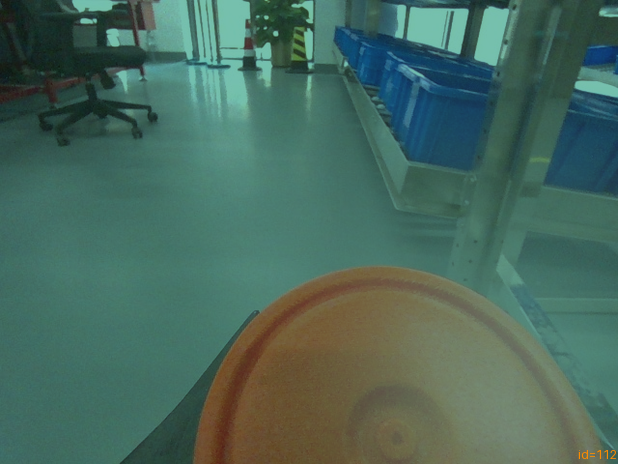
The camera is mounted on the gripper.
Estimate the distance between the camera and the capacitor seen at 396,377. 7.8 cm
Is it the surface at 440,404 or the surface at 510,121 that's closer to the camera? the surface at 440,404
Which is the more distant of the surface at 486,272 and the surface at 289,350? the surface at 486,272
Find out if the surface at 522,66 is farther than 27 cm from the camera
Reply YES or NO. YES
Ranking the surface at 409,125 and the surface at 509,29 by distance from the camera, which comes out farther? the surface at 409,125
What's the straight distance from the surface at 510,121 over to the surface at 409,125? 24.7 cm
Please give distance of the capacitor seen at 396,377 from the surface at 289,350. 2.2 cm
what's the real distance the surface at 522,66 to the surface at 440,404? 73.6 cm
